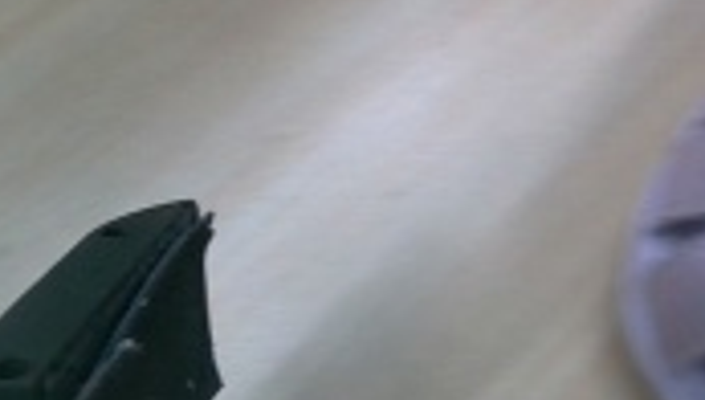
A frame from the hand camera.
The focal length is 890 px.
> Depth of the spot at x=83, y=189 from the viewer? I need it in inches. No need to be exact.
It's roughly 6 in from the lens.
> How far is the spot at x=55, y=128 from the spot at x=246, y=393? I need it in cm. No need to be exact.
My estimate is 6 cm.
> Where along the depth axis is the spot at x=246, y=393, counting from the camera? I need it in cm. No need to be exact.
Close to 15 cm.
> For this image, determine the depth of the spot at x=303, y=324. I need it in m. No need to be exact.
Depth: 0.15 m.
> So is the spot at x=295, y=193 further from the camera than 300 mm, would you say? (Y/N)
N.
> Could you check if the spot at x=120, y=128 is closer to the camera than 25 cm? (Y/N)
Y.
